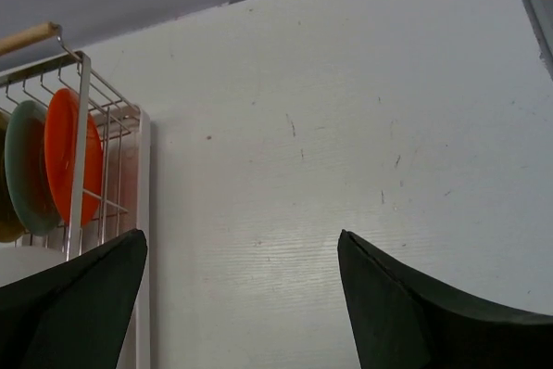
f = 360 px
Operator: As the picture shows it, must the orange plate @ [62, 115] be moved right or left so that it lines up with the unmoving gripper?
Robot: Right
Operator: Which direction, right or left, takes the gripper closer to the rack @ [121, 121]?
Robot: Left
